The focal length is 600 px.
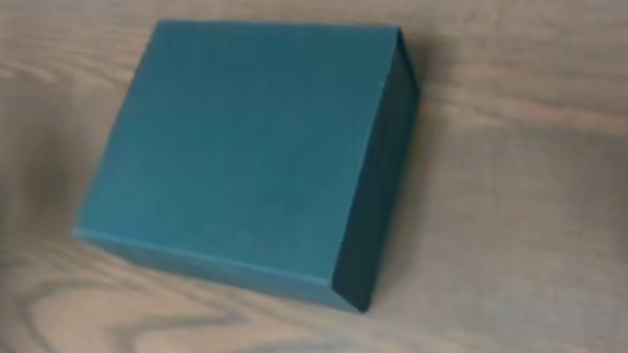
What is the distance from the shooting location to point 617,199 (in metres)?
0.39

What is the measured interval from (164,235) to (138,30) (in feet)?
0.96

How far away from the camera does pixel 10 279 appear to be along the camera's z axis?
1.771ft

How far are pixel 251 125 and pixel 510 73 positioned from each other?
0.20 meters

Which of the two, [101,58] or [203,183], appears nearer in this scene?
[203,183]

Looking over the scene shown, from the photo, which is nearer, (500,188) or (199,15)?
(500,188)

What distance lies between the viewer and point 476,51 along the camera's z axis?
1.555 ft

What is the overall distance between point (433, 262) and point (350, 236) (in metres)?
0.08

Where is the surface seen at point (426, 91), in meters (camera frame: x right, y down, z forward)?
(0.089, -0.066, 0.474)

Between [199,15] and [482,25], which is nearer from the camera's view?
[482,25]

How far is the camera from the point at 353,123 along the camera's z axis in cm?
38.6

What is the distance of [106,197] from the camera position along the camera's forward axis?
1.412 feet

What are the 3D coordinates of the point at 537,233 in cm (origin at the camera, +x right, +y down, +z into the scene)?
(15.1, 3.8, 40.0)

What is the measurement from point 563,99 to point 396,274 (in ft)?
0.58

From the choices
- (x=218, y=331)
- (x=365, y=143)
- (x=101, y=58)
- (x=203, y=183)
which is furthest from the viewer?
(x=101, y=58)

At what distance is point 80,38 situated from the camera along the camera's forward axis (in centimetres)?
64.0

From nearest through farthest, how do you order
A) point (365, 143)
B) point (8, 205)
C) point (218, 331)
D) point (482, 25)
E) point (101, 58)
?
1. point (365, 143)
2. point (218, 331)
3. point (482, 25)
4. point (8, 205)
5. point (101, 58)

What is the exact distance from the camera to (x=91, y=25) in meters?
0.64

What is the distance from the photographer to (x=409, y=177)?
1.474ft

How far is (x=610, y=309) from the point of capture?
0.37 meters

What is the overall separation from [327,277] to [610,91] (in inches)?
9.71

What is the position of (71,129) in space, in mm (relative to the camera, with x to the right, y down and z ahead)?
(-232, -45, 589)

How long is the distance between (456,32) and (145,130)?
0.835 ft
